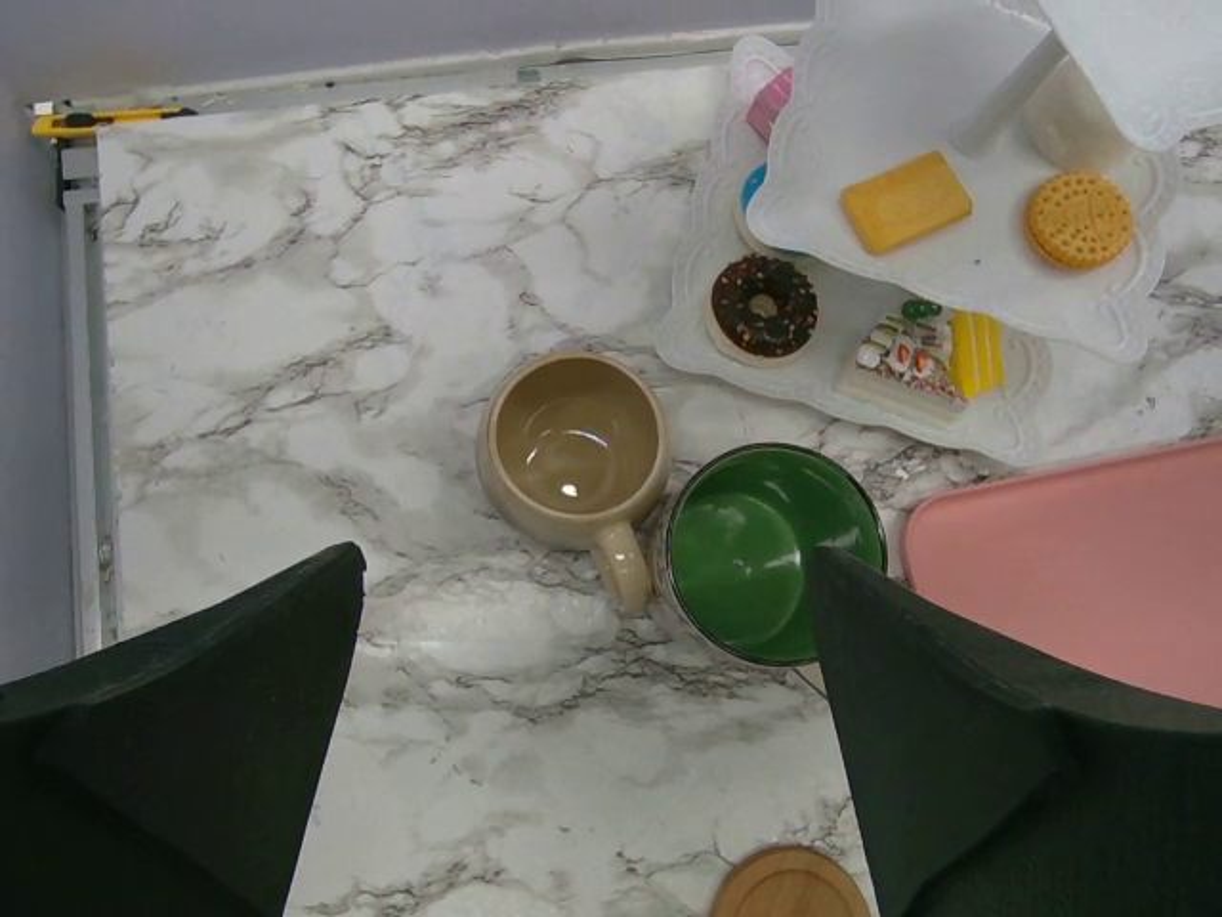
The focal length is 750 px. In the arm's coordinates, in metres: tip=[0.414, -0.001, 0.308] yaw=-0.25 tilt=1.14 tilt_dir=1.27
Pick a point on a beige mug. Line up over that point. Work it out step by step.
Beige mug: pixel (575, 446)
Going straight down, the gripper lands at: (555, 635)
Offset right in the image ≈ 0.010 m
Offset up in the image ≈ 0.105 m
Image right, in the arm's axes = (cos(yaw), sin(yaw)) = (cos(-0.25), sin(-0.25)) = (0.969, -0.247)
Image up, in the arm's axes = (-sin(yaw), cos(yaw)) = (0.247, 0.969)
Move = offset right * image right + offset up * image up = 0.010 * (0.969, -0.247) + 0.105 * (0.247, 0.969) = (0.036, 0.099) m
Target = tip + move = (0.414, -0.001) + (0.036, 0.099) = (0.450, 0.098) m
Length of the move = sqrt(0.036^2 + 0.099^2) = 0.105 m
Already lined up (within 0.02 m)? 0.105 >= 0.02, so no
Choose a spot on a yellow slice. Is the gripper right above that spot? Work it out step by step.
Yellow slice: pixel (907, 201)
Going straight down, the gripper lands at: (555, 635)
Offset right in the image ≈ 0.160 m
Offset up in the image ≈ 0.191 m
Image right, in the arm's axes = (cos(yaw), sin(yaw)) = (cos(-0.25), sin(-0.25)) = (0.969, -0.247)
Image up, in the arm's axes = (-sin(yaw), cos(yaw)) = (0.247, 0.969)
Move = offset right * image right + offset up * image up = 0.160 * (0.969, -0.247) + 0.191 * (0.247, 0.969) = (0.202, 0.146) m
Target = tip + move = (0.414, -0.001) + (0.202, 0.146) = (0.616, 0.145) m
Length of the move = sqrt(0.202^2 + 0.146^2) = 0.249 m
Lined up (within 0.02 m)? 0.249 >= 0.02, so no
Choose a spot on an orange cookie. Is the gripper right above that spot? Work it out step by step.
Orange cookie: pixel (1079, 218)
Going straight down, the gripper lands at: (555, 635)
Offset right in the image ≈ 0.243 m
Offset up in the image ≈ 0.186 m
Image right, in the arm's axes = (cos(yaw), sin(yaw)) = (cos(-0.25), sin(-0.25)) = (0.969, -0.247)
Image up, in the arm's axes = (-sin(yaw), cos(yaw)) = (0.247, 0.969)
Move = offset right * image right + offset up * image up = 0.243 * (0.969, -0.247) + 0.186 * (0.247, 0.969) = (0.281, 0.120) m
Target = tip + move = (0.414, -0.001) + (0.281, 0.120) = (0.695, 0.119) m
Length of the move = sqrt(0.281^2 + 0.120^2) = 0.306 m
Lined up (within 0.02 m)? 0.306 >= 0.02, so no
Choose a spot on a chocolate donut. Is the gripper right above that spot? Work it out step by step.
Chocolate donut: pixel (764, 304)
Going straight down, the gripper lands at: (555, 635)
Offset right in the image ≈ 0.124 m
Offset up in the image ≈ 0.195 m
Image right, in the arm's axes = (cos(yaw), sin(yaw)) = (cos(-0.25), sin(-0.25)) = (0.969, -0.247)
Image up, in the arm's axes = (-sin(yaw), cos(yaw)) = (0.247, 0.969)
Move = offset right * image right + offset up * image up = 0.124 * (0.969, -0.247) + 0.195 * (0.247, 0.969) = (0.168, 0.158) m
Target = tip + move = (0.414, -0.001) + (0.168, 0.158) = (0.582, 0.157) m
Length of the move = sqrt(0.168^2 + 0.158^2) = 0.231 m
Lined up (within 0.02 m)? 0.231 >= 0.02, so no
